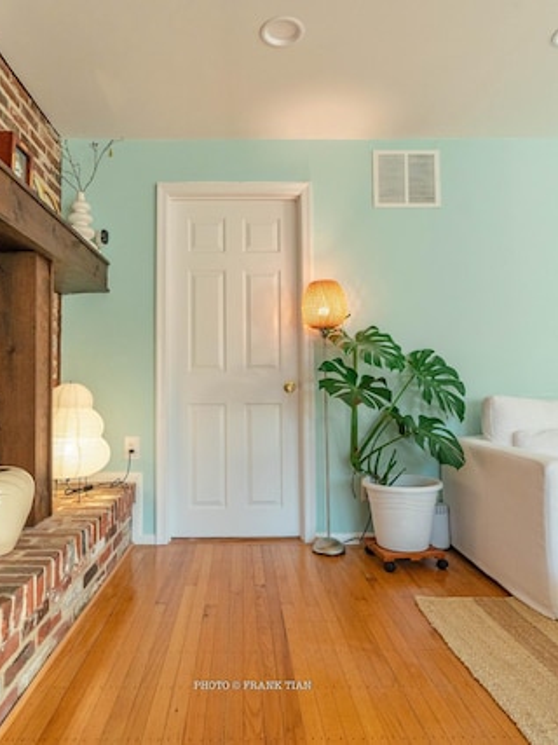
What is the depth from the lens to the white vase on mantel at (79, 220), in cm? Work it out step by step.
Opposite edges: (79, 191), (89, 242)
Real size across the line of sight ≈ 26.9 cm
Apparent size = √((89 − 79)² + (242 − 191)²) = 52 px
Focal length ≈ 460 px
Distance from the camera = focal length × real size / apparent size = 460 × 26.9 / 52 = 238.0 cm
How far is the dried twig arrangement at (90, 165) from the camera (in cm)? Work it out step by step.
Opposite edges: (62, 156), (113, 155)
Real size across the line of sight ≈ 28.6 cm
Apparent size = √((113 − 62)² + (156 − 155)²) = 51 px
Distance from the camera = focal length × real size / apparent size = 460 × 28.6 / 51 = 258.0 cm
